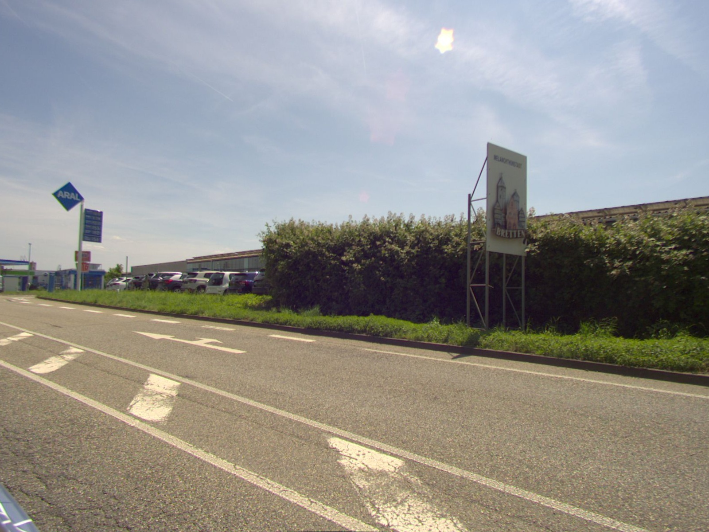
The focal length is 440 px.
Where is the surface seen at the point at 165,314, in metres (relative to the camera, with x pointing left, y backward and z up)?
(6.95, -15.99, -1.75)

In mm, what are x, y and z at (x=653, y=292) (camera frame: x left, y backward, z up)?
(-5853, -8902, -501)

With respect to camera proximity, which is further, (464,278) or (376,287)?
(376,287)

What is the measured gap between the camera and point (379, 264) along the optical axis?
1288cm

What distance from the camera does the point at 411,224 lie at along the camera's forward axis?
44.5 ft

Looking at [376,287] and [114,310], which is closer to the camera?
[376,287]

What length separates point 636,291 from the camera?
9.06 metres

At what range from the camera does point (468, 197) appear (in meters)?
9.96

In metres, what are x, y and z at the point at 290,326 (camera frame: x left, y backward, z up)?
(1.68, -11.58, -1.54)

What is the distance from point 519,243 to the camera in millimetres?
10232

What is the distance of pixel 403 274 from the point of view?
1225 cm

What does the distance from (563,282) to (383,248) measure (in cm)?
488

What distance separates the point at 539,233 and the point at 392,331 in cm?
405

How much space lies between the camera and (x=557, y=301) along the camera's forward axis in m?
11.0

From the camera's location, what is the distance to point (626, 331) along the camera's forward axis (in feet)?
30.6

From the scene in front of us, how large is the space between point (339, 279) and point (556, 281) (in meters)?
6.26

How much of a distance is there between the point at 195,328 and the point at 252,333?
7.73 ft

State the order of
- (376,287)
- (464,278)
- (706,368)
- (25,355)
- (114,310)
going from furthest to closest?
(114,310) → (376,287) → (464,278) → (25,355) → (706,368)

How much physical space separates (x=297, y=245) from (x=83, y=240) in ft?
76.8

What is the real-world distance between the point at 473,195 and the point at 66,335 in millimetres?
10796

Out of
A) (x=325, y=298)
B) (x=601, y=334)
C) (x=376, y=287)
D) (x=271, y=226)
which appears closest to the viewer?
(x=601, y=334)

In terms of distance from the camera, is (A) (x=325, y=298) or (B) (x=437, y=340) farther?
(A) (x=325, y=298)

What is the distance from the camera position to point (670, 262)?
838 centimetres
